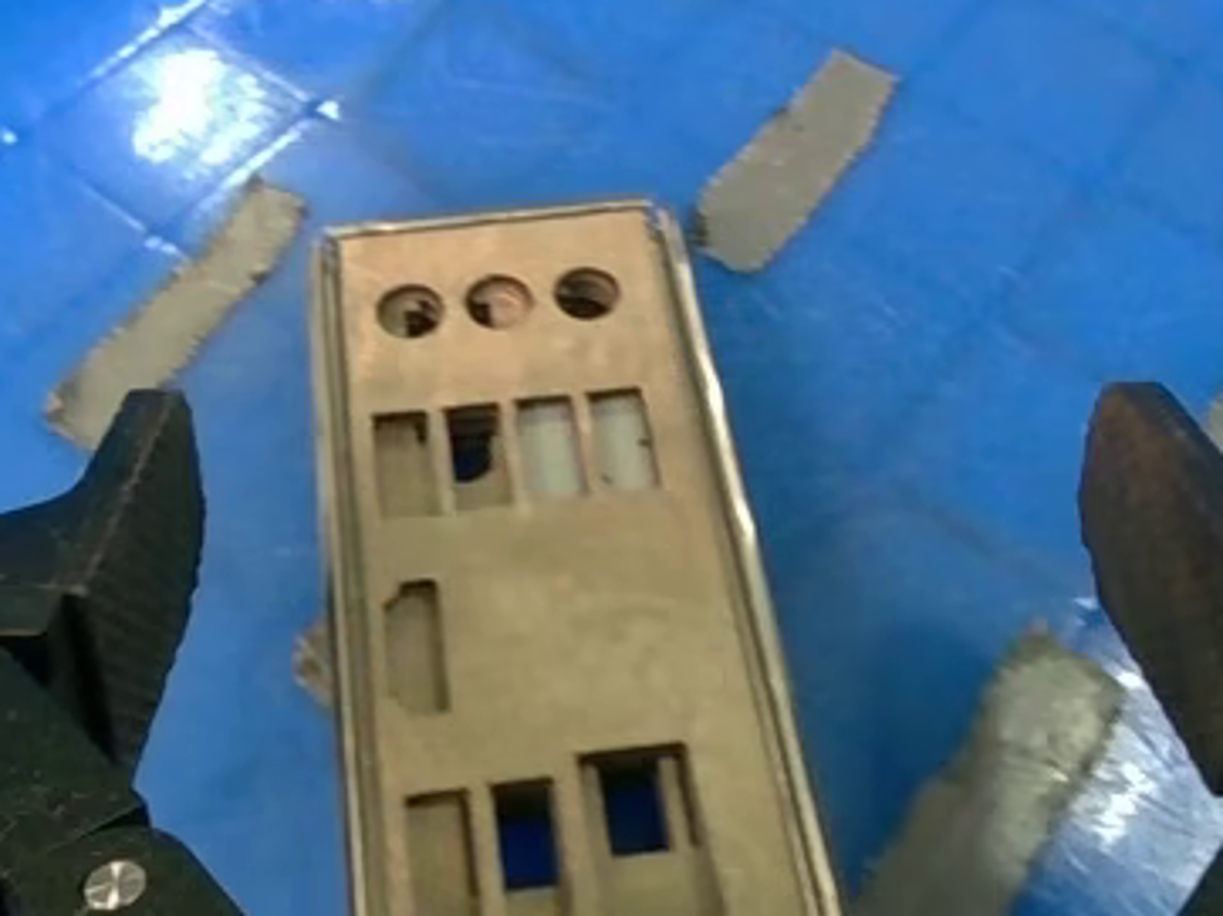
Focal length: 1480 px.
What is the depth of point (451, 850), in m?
0.142
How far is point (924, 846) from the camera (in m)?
0.156
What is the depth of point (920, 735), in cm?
16.3
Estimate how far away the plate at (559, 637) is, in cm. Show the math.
Physical size ≈ 4.5 cm
Edge pixels: (339, 657), (772, 609)
Size in the image = √((772 - 339)² + (657 - 609)²) = 436 px
Distance = focal length · physical size / size in the image = 1480 · 4.5 / 436 = 15.3 cm
